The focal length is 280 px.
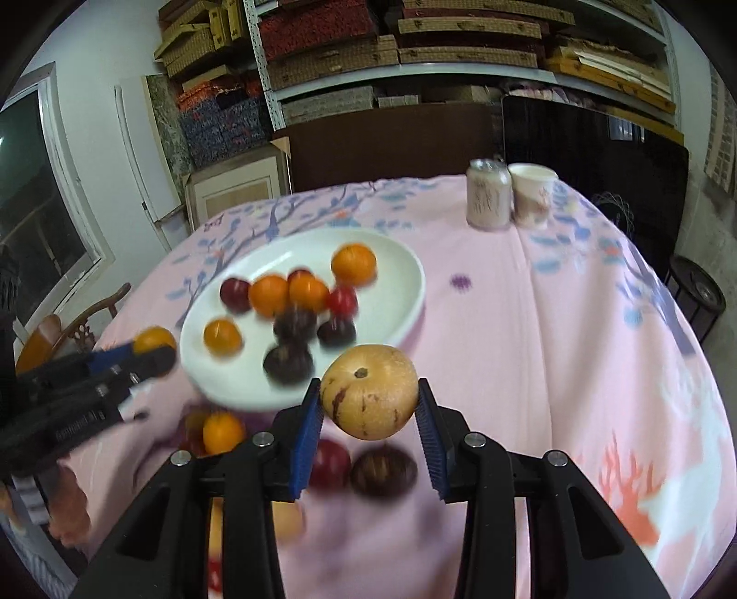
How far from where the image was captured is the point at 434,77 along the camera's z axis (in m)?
0.813

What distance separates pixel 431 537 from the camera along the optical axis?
0.422ft

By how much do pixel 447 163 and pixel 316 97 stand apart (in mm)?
614

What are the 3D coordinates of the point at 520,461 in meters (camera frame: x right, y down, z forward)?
(0.045, 0.043, 0.067)

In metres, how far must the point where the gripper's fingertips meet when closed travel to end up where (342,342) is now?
0.106

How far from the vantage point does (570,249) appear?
0.297 m

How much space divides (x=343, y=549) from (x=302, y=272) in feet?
0.820

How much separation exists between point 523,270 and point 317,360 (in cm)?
24.4

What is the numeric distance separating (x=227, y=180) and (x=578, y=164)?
1.497m

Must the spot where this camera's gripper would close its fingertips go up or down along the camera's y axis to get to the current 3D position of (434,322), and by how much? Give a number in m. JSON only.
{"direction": "up", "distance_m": 0.029}

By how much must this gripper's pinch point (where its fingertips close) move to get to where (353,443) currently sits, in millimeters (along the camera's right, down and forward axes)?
(-13, 54, 57)

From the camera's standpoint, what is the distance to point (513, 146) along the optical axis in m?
0.777

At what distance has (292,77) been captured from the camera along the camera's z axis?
0.815 meters

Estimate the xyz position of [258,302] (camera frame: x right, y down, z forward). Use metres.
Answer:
(-0.110, -0.013, 0.266)

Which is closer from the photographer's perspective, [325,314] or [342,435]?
[342,435]

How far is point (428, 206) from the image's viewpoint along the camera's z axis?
1.424 ft

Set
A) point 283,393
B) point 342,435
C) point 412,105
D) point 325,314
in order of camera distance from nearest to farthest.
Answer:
point 342,435 → point 283,393 → point 325,314 → point 412,105

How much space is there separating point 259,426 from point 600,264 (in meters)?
0.402

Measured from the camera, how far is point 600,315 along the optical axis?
0.681 feet

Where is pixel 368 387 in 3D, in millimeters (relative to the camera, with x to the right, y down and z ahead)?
(-1, 27, 105)

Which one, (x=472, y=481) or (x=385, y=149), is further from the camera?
(x=385, y=149)

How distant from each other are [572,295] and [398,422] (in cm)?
25.3

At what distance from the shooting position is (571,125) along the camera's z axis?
63.9 centimetres

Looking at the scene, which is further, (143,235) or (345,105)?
(143,235)

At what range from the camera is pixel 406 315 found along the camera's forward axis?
227 millimetres

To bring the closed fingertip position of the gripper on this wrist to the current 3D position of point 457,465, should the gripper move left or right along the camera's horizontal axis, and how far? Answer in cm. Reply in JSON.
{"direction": "right", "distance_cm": 2.3}

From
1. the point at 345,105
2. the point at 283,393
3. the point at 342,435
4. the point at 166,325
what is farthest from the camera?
the point at 345,105
